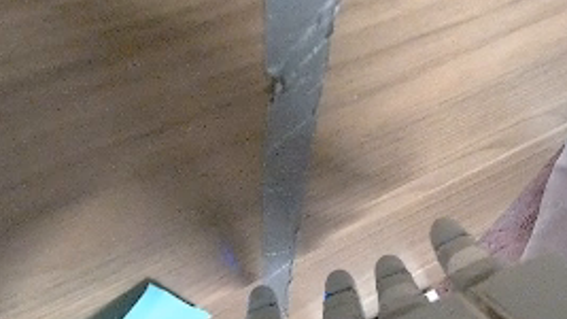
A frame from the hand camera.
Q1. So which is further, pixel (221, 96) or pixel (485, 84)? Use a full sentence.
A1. Of the pair pixel (221, 96) and pixel (485, 84), the one farther out is pixel (485, 84).

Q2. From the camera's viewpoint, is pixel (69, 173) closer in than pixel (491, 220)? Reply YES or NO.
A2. YES

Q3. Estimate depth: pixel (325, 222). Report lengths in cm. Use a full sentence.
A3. Pixel (325, 222) lies at roughly 21.9 cm from the camera.

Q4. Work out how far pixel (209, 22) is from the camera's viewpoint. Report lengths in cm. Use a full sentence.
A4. The scene depth at pixel (209, 22) is 10.2 cm.

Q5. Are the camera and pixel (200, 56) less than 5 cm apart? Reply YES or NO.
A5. NO

